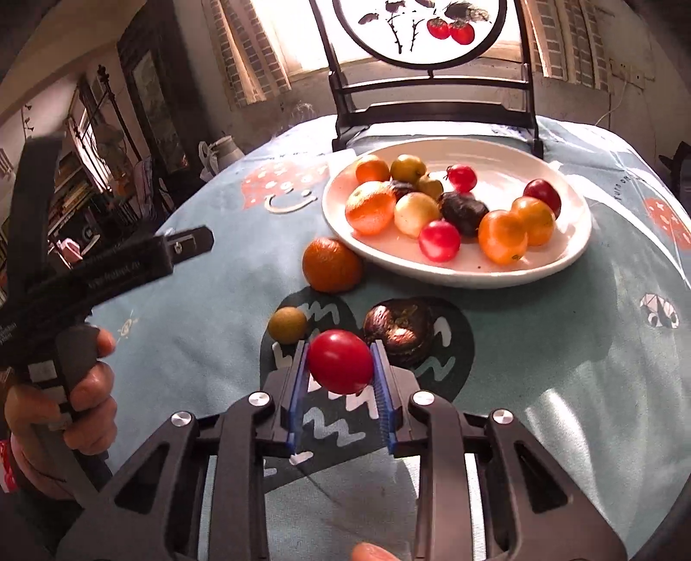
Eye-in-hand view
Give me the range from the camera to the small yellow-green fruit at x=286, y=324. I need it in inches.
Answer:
The camera sees the small yellow-green fruit at x=286, y=324 at a depth of 6.8 in.
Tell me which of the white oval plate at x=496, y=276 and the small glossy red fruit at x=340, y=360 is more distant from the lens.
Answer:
Of the white oval plate at x=496, y=276 and the small glossy red fruit at x=340, y=360, the one with the larger depth is the white oval plate.
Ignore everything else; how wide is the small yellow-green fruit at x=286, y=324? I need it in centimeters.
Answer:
For the small yellow-green fruit at x=286, y=324, the width is 2.8 cm.
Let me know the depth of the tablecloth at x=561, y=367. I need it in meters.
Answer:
Seen from the camera, the tablecloth at x=561, y=367 lies at a depth of 0.113 m.
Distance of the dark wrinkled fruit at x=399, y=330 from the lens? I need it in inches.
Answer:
The dark wrinkled fruit at x=399, y=330 sits 5.8 in from the camera.
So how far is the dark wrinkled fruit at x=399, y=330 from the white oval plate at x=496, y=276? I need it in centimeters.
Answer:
The distance of the dark wrinkled fruit at x=399, y=330 from the white oval plate at x=496, y=276 is about 6.3 cm.
